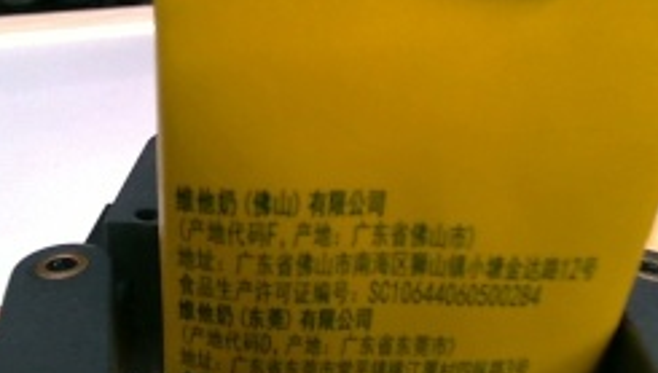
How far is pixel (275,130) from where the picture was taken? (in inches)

2.1 inches

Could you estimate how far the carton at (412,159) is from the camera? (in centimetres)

5.5 centimetres

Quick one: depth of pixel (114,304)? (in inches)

2.8 inches

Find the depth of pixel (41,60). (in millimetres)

184 millimetres

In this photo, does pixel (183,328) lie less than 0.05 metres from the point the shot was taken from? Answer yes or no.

no

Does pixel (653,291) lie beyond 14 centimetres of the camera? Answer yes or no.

no

